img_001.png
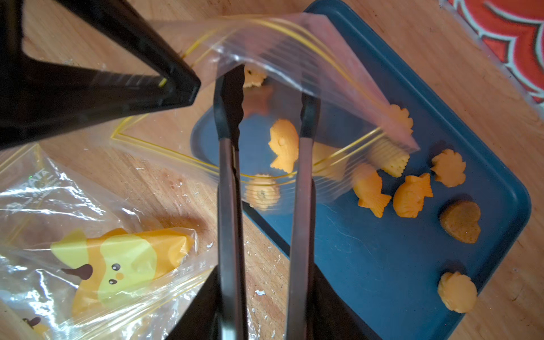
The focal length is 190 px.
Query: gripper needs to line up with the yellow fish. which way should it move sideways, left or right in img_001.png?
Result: right
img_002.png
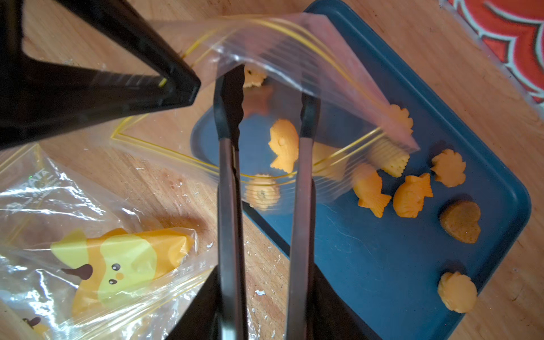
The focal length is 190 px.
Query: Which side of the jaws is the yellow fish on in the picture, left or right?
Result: right
